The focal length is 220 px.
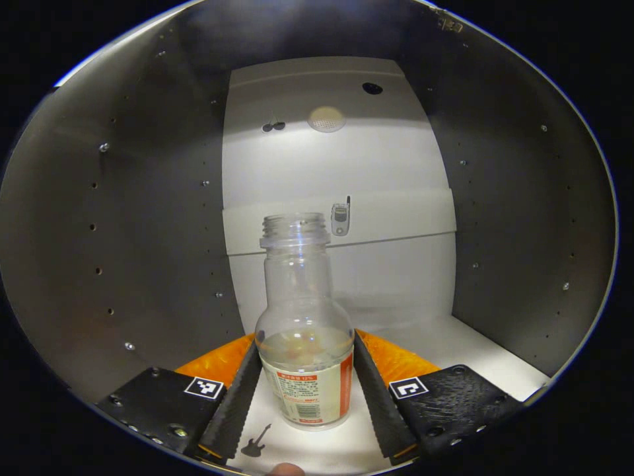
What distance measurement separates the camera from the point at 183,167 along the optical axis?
7.21 inches

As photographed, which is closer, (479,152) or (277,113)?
(479,152)

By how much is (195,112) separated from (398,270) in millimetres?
361

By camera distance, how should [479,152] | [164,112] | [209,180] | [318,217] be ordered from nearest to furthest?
[318,217]
[164,112]
[479,152]
[209,180]

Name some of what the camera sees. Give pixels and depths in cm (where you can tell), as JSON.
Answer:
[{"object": "bottle", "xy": [306, 357], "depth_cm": 9.0}, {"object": "cabinet", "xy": [117, 231]}]

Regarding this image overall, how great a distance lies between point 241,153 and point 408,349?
392 mm

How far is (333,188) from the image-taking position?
275mm

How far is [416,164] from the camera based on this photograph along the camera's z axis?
27.1 centimetres

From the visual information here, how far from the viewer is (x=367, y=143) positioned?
0.27 meters

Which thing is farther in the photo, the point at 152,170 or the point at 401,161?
the point at 401,161

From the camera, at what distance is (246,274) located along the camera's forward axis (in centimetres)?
28.1

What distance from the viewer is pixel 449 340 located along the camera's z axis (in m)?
0.21

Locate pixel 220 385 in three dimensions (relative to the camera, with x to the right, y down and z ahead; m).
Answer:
(-0.043, 0.074, 0.064)

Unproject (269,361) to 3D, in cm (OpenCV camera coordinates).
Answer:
(-2.5, 7.6, 9.4)

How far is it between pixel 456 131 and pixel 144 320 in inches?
16.32

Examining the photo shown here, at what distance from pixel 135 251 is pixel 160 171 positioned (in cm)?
8.7

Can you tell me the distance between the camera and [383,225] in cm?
27.2

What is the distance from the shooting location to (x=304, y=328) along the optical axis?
9.7 centimetres
